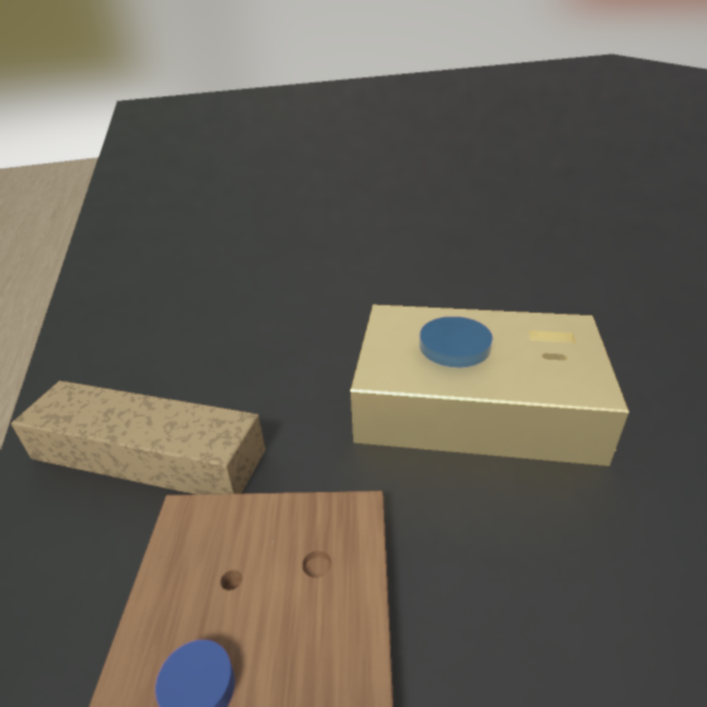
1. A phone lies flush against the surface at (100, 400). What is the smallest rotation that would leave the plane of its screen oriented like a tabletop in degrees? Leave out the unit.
0
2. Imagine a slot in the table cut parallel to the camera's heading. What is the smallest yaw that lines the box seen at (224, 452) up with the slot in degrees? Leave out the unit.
73
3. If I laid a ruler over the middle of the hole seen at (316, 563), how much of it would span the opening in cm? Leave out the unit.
1
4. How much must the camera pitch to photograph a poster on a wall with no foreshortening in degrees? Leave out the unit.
36
